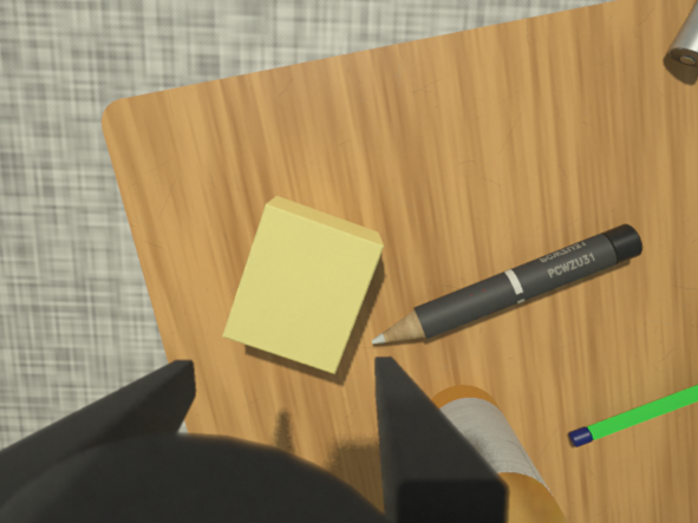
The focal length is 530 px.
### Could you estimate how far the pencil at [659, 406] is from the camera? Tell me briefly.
Its depth is about 27.9 cm.

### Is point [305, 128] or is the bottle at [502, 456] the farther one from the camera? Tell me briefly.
Point [305, 128] is more distant.

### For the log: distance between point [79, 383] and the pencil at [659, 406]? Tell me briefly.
They're about 30.8 cm apart.

